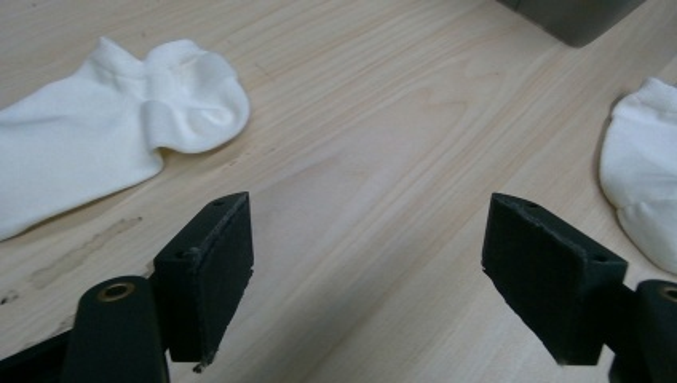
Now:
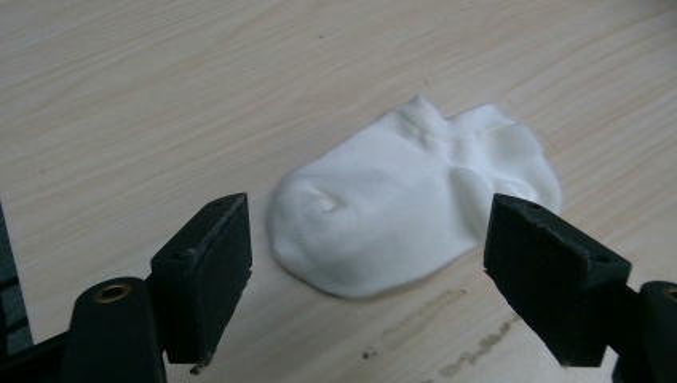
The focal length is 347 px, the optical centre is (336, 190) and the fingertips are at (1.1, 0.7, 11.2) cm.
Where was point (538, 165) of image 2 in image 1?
[230, 87]
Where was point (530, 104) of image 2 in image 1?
[252, 42]
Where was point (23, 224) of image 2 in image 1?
out of view
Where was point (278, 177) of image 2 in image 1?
out of view
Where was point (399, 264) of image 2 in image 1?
[48, 196]
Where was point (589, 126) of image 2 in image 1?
[308, 54]
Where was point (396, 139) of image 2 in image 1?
[91, 86]
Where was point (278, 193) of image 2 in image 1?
out of view
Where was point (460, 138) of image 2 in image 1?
[150, 73]
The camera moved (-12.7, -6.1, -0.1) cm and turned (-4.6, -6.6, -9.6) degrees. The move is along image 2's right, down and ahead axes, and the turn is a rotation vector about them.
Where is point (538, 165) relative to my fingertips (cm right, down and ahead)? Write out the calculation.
Same point in image 1: (230, 87)
Lens distortion: small
Without the rotation = (230, 87) rotated by (4.6, 6.6, 9.6) degrees = (291, 46)
Shift in x = 291 - 538 = -247 px
Pixels from centre = 291 - 336 = -45 px
Depth = (focal length * move right - pixels from centre * move ahead) / shift = (347 * (-12.7) - (-45) * (-0.1)) / (-247) = (-4406.9 - 4.5) / (-247) = -4411.4 / (-247) = 17.9 cm
Right of the camera = (x - centre x) * depth / focal length = (538 - 336) * 17.9 / 347 = 10.4 cm
Down from the camera = (y - centre y) * depth / focal length = (165 - 190) * 17.9 / 347 = -1.3 cm
From the fingertips = (right, down, depth) - fingertips = (10.4, -1.3, 17.9) - (1.1, 0.7, 11.2) = (9.3, -2.0, 6.7) cm
If I closed now, would that point be between the fingertips? no
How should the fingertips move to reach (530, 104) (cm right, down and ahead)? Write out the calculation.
Same point in image 1: (252, 42)
Lens distortion: small
Without the rotation = (252, 42) rotated by (4.6, 6.6, 9.6) degrees = (319, 2)
Shift in x = 319 - 530 = -211 px
Pixels from centre = 319 - 336 = -17 px
Depth = (focal length * move right - pixels from centre * move ahead) / shift = (347 * (-12.7) - (-17) * (-0.1)) / (-211) = (-4406.9 - 1.7) / (-211) = -4408.6 / (-211) = 20.9 cm
Right of the camera ≈ 11.8 cm
Down from the camera ≈ -5.3 cm
From the fingertips = (right, down, depth) - fingertips = (11.8, -5.3, 20.9) - (1.1, 0.7, 11.2) = (10.7, -6.0, 9.7) cm
If I closed now, would that point be between the fingertips? no
